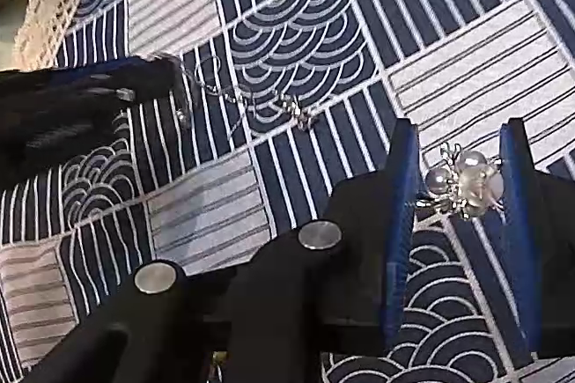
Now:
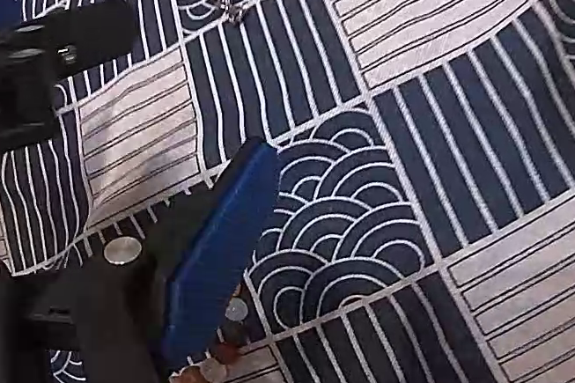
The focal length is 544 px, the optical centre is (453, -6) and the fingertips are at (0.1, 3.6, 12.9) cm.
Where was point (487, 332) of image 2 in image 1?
out of view
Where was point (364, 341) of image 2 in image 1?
out of view
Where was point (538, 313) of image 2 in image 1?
out of view
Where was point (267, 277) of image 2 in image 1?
[344, 378]
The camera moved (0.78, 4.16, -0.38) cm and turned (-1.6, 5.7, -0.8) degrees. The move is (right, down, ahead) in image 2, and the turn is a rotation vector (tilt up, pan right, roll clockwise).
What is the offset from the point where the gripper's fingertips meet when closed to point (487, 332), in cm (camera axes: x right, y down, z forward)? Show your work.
Same point in image 1: out of view, so can't triangulate
Estimated depth ~ 15.9 cm
Right of the camera ~ 1.1 cm
Down from the camera ~ 11.5 cm
Offset = (right, down, depth) - fingertips = (1.1, 11.5, 15.9) - (0.1, 3.6, 12.9) = (1.0, 7.9, 3.0) cm
Between the fingers? no
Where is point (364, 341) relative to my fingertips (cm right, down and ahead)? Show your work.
Same point in image 1: out of view, so can't triangulate
Estimated depth ~ 16.3 cm
Right of the camera ~ -3.2 cm
Down from the camera ~ 12.3 cm
Offset = (right, down, depth) - fingertips = (-3.2, 12.3, 16.3) - (0.1, 3.6, 12.9) = (-3.3, 8.7, 3.4) cm
Between the fingers? no
